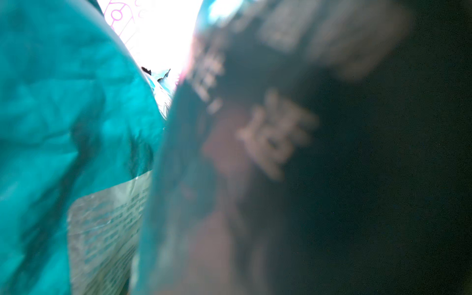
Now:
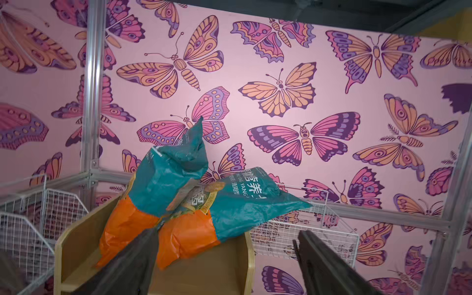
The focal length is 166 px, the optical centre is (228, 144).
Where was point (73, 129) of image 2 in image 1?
out of view
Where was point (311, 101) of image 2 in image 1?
out of view
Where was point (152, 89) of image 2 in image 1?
out of view
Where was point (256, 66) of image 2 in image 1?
out of view
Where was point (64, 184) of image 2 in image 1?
out of view
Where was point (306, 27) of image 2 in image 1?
out of view
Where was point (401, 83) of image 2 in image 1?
out of view
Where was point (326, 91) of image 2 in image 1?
out of view
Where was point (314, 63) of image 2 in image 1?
out of view
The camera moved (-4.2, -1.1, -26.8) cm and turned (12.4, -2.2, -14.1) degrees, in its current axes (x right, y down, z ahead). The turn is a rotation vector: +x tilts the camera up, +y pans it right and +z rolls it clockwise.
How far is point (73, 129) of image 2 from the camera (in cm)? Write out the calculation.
In image 1: out of view, so can't triangulate
Depth: about 51.3 cm
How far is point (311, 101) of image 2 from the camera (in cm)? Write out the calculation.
In image 1: out of view, so can't triangulate
Depth: about 55.0 cm
